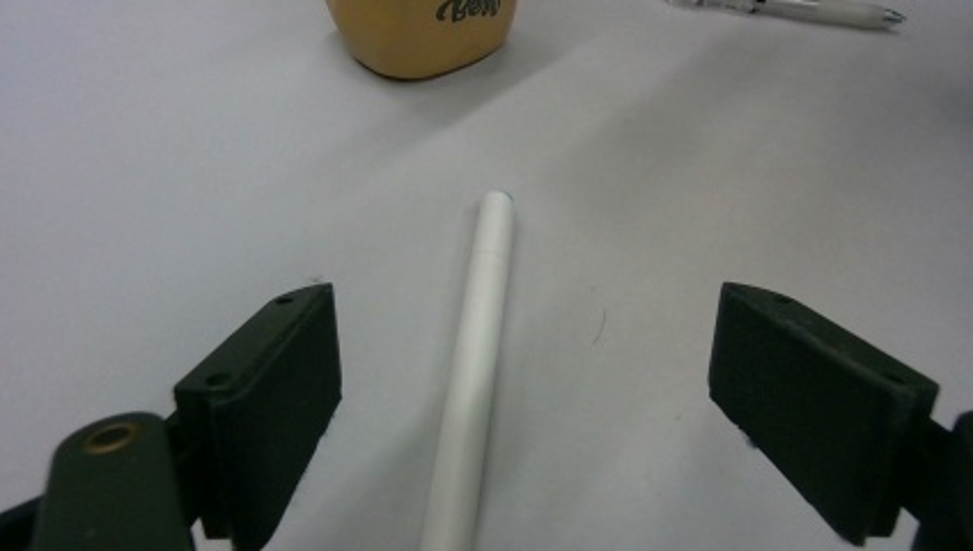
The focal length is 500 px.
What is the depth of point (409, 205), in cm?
18.3
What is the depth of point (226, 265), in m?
0.161
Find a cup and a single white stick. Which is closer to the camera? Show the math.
Cup: pixel (418, 35), depth ≈ 19.8 cm
Single white stick: pixel (478, 345), depth ≈ 14.8 cm
Compare the depths: 14.8 < 19.8
Closer to the camera: single white stick
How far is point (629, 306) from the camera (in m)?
0.168
